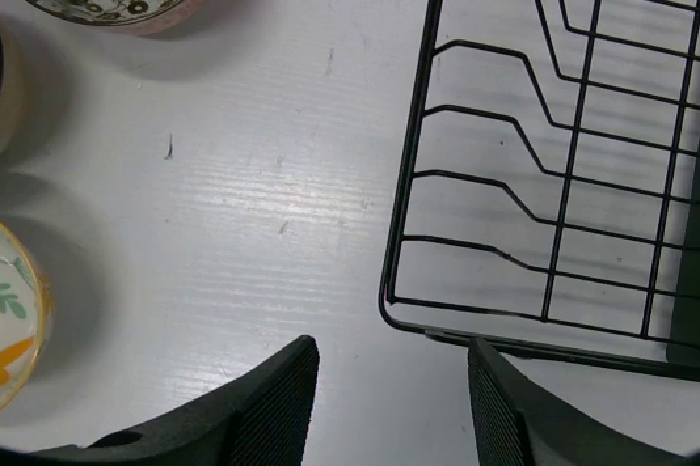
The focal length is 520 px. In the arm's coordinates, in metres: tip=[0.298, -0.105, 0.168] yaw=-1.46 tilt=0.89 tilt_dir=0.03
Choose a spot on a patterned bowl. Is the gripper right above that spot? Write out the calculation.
Patterned bowl: at (129, 0)
Spot straight below the gripper: (377, 316)
Error right in the image: about -0.141 m
Error up in the image: about 0.176 m
Image right, in the arm's axes = (cos(yaw), sin(yaw)) = (cos(-1.46), sin(-1.46)) = (0.111, -0.994)
Image up, in the arm's axes = (-sin(yaw), cos(yaw)) = (0.994, 0.111)
Move = error right * image right + error up * image up = -0.141 * (0.111, -0.994) + 0.176 * (0.994, 0.111) = (0.159, 0.160) m
Target = tip + move = (0.298, -0.105) + (0.159, 0.160) = (0.457, 0.055) m
Distance to move = sqrt(0.159^2 + 0.160^2) = 0.226 m
Lined up (within 0.02 m)? 0.226 >= 0.02, so no
